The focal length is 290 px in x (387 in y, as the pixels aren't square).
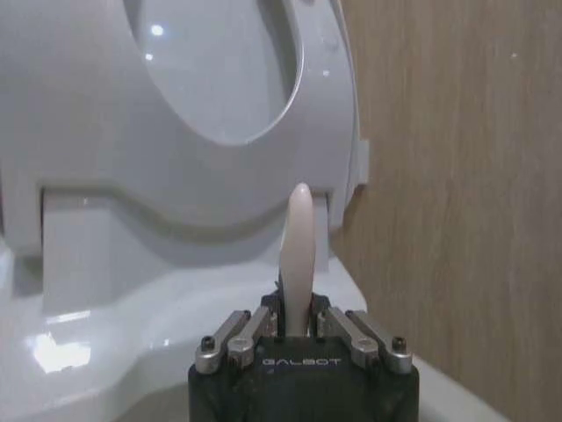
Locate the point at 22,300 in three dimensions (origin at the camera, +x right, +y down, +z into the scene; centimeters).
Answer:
(-21.2, 5.1, 22.8)

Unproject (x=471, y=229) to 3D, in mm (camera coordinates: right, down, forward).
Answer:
(315, 16, 476)

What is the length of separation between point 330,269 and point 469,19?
423 millimetres

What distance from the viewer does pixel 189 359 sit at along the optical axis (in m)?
0.266

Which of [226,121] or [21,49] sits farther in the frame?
[226,121]

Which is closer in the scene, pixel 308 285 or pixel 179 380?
pixel 308 285

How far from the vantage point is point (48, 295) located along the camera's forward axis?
0.232 m

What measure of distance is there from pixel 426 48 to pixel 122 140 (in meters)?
0.563

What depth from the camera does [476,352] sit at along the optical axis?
0.460 metres

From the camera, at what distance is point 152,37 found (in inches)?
13.97

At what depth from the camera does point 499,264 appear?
0.441m

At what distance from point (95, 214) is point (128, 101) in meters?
0.083

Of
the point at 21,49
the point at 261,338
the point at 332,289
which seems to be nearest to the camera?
the point at 261,338

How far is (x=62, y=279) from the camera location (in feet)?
0.781

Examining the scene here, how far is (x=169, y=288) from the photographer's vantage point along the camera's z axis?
0.293 m

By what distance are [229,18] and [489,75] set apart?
0.425 metres

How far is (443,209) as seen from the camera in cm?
51.7

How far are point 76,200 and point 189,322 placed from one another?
128 millimetres

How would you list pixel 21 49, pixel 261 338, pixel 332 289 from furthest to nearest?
pixel 332 289 > pixel 21 49 > pixel 261 338

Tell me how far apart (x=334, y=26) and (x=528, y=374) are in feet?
1.531

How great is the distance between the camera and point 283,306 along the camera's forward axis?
0.170 metres

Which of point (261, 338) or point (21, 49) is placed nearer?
point (261, 338)

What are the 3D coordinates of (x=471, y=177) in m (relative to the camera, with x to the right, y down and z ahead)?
(0.318, -0.050, 0.482)
